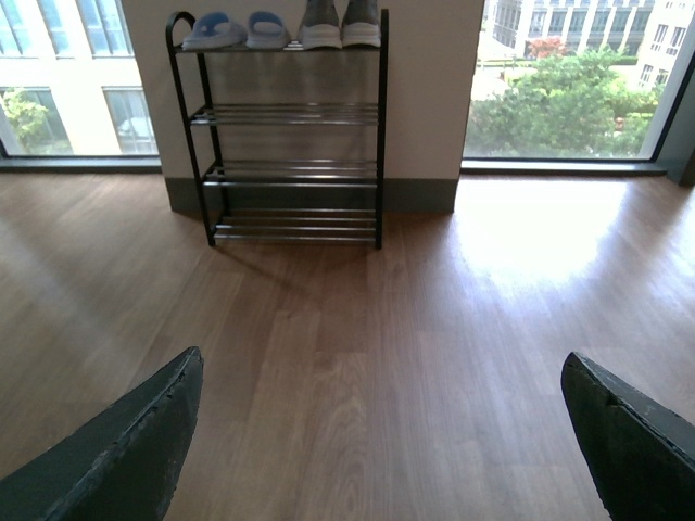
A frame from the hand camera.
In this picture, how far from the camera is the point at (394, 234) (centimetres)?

124.8 centimetres

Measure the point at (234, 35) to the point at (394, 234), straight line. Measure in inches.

25.5 inches

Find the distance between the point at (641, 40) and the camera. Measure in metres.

1.347 metres

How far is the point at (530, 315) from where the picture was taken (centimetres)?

95.1 centimetres

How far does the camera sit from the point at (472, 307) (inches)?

38.4 inches

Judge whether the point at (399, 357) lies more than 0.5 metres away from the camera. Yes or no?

yes

